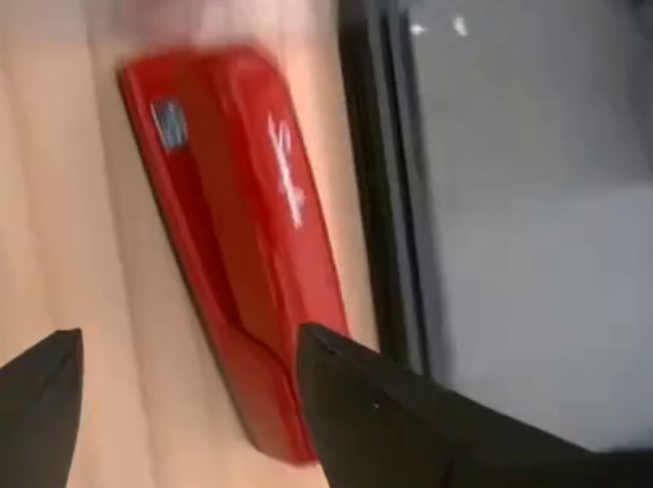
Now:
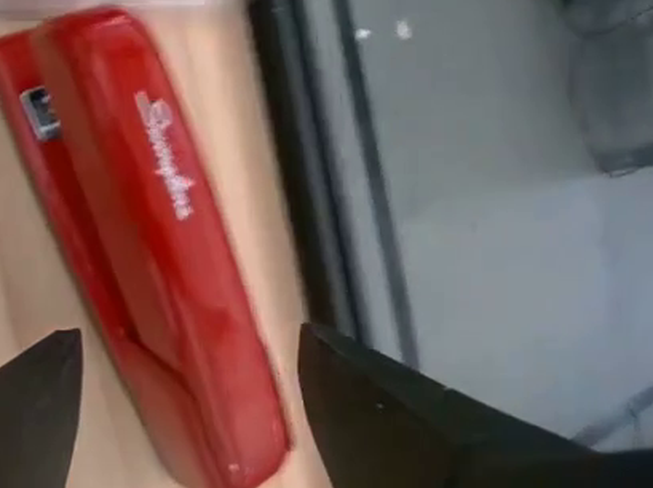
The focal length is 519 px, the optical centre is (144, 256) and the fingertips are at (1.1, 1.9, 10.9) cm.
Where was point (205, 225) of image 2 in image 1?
[313, 232]
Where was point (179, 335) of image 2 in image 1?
[282, 324]
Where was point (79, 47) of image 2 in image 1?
[219, 83]
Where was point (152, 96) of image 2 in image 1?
[279, 124]
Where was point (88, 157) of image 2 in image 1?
[223, 174]
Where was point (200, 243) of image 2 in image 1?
[308, 248]
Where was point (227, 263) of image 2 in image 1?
[328, 266]
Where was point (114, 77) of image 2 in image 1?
[247, 108]
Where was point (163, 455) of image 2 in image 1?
[247, 426]
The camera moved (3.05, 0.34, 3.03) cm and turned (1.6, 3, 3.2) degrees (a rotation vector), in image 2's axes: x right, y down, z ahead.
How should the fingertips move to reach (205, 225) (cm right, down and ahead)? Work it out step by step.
Same point in image 1: (313, 232)
Lens distortion: small
Without the rotation = (313, 232) rotated by (-1.6, -3, -3.2) degrees = (282, 238)
Parallax in x = 282 - 205 = 77 px
Pixels from centre = 282 - 144 = 138 px
Depth = (focal length * move right - pixels from centre * move ahead) / parallax = (519 * 3.05 - 138 * 3.03) / 77 = (1582.95 - 418.14) / 77 = 1164.81 / 77 = 15.1 cm
Right of the camera = (x - centre x) * depth / focal length = (205 - 144) * 15.1 / 519 = 1.8 cm
Down from the camera = (y - centre y) * depth / focal length = (225 - 256) * 15.1 / 519 = -0.9 cm
From the fingertips = (right, down, depth) - fingertips = (1.8, -0.9, 15.1) - (1.1, 1.9, 10.9) = (0.7, -2.8, 4.2) cm
Is that point where the fingertips would close? no
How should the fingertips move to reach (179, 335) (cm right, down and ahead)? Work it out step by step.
Same point in image 1: (282, 324)
Lens distortion: small
Without the rotation = (282, 324) rotated by (-1.6, -3, -3.2) degrees = (258, 331)
Parallax in x = 258 - 179 = 79 px
Pixels from centre = 258 - 144 = 114 px
Depth = (focal length * move right - pixels from centre * move ahead) / parallax = (519 * 3.05 - 114 * 3.03) / 79 = (1582.95 - 345.42) / 79 = 1237.53 / 79 = 15.7 cm
Right of the camera = (x - centre x) * depth / focal length = (179 - 144) * 15.7 / 519 = 1.1 cm
Down from the camera = (y - centre y) * depth / focal length = (335 - 256) * 15.7 / 519 = 2.4 cm
From the fingertips = (right, down, depth) - fingertips = (1.1, 2.4, 15.7) - (1.1, 1.9, 10.9) = (0.0, 0.5, 4.8) cm
Is that point where the fingertips would close? no
